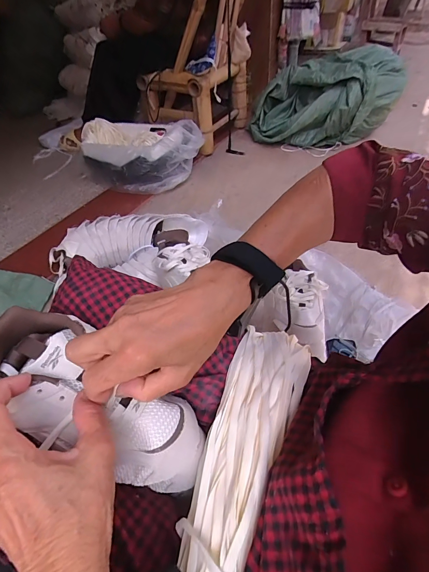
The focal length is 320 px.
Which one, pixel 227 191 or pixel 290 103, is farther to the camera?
pixel 290 103

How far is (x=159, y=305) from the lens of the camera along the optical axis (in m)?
0.259

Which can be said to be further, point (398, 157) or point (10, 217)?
point (10, 217)

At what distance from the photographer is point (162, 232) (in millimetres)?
995

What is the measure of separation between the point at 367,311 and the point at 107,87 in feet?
4.572

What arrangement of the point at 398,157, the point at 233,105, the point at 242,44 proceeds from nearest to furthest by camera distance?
the point at 398,157
the point at 242,44
the point at 233,105

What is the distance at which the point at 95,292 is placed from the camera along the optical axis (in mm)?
359

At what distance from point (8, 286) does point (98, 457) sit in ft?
2.820

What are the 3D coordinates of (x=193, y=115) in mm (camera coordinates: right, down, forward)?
(-90, -729, 1377)

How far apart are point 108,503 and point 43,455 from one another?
0.054m

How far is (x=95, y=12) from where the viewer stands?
1665 millimetres

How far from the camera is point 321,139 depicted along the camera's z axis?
1526mm

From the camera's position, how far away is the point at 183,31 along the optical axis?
1.158 m

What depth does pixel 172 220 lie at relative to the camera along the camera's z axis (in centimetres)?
97.1

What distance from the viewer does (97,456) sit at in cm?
22.5

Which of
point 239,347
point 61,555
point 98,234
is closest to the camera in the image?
point 61,555

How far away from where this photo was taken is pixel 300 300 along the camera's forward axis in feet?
2.288

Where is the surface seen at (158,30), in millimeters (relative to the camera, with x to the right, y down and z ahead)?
(-203, -928, 1169)

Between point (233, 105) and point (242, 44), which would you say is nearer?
point (242, 44)

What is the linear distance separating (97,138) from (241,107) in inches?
29.29

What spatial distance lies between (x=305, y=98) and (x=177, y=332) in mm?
1643

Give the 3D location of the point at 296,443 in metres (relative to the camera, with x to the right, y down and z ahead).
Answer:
(0.065, 0.125, 0.254)

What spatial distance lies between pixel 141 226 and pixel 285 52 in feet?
5.102
